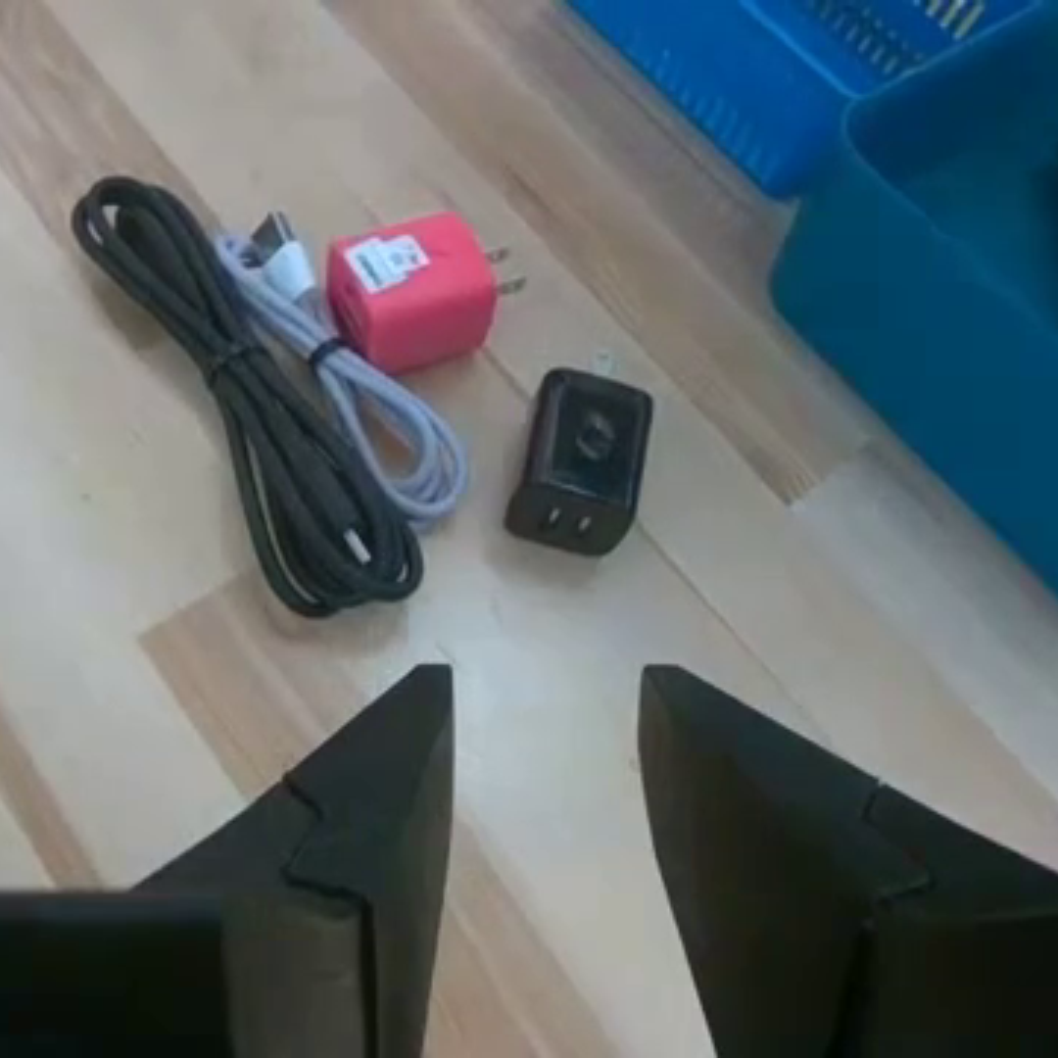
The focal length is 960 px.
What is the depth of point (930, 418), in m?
0.293
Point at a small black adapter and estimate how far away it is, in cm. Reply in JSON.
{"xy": [577, 459], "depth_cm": 24.7}
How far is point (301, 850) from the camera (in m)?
0.063
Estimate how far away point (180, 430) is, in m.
0.266
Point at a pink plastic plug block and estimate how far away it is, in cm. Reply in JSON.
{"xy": [412, 289], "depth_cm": 25.9}
